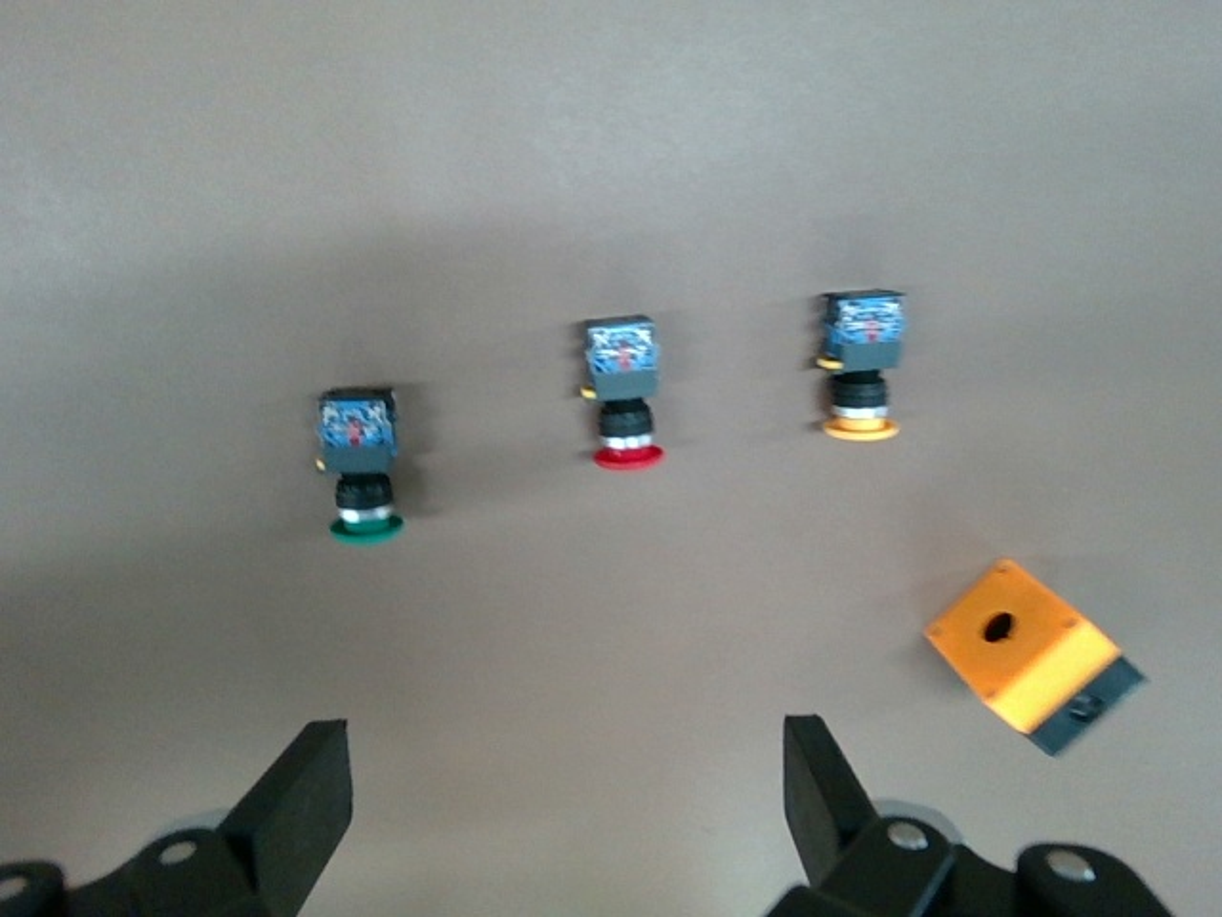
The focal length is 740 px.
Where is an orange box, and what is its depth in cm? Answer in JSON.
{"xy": [1022, 652], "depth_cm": 41.5}
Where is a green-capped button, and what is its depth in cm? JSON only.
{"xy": [361, 459], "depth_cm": 37.2}
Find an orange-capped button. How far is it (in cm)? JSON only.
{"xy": [860, 365], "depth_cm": 38.4}
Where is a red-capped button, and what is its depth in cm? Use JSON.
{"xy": [627, 394], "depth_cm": 37.4}
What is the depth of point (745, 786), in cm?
51.0
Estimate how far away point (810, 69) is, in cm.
35.7
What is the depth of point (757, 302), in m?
0.394
